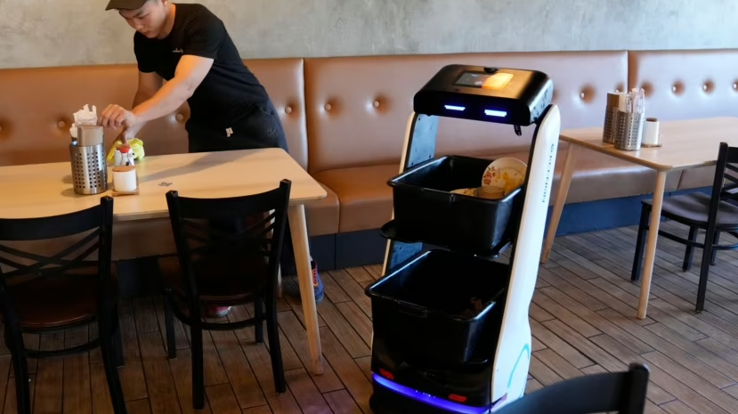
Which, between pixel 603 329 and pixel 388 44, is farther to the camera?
pixel 388 44

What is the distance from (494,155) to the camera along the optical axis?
13.3ft

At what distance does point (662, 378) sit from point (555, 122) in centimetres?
124

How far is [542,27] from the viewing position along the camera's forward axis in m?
4.34

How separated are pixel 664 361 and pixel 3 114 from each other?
3.06 meters

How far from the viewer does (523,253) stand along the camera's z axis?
206 centimetres

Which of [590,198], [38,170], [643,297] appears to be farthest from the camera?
[590,198]

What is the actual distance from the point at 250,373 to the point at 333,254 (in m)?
1.00

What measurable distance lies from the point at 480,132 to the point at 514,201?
2.04 m

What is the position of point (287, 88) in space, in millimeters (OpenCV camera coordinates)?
(-428, -618, 3594)

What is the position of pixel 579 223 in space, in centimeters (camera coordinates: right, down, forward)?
(124, 10, 412)

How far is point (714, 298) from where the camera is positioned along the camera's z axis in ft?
10.9

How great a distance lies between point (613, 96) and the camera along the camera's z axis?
325cm

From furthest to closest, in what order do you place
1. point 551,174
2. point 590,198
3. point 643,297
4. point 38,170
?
point 590,198
point 643,297
point 38,170
point 551,174

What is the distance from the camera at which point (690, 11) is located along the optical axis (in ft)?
15.4

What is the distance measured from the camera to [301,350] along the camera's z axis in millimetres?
2809

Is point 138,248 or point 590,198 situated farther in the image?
point 590,198

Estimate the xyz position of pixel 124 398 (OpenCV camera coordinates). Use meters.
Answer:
(-0.88, 0.69, 2.44)

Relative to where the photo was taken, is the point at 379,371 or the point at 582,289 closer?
the point at 379,371

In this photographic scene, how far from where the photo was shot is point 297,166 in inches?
106

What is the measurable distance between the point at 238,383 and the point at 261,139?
1043mm

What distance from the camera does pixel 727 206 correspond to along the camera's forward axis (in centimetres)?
335

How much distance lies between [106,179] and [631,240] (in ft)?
9.75
